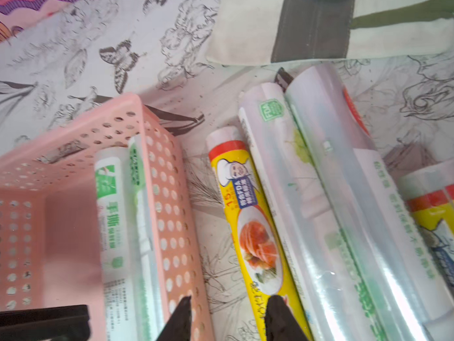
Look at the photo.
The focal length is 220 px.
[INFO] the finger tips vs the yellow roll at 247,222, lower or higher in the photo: Lower
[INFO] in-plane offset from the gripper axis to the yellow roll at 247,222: 14 mm to the right, 26 mm down
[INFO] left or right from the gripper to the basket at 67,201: Left
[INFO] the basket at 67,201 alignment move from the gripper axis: 234 mm to the left, 74 mm down
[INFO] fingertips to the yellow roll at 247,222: 100 mm
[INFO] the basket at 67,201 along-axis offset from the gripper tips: 207 mm
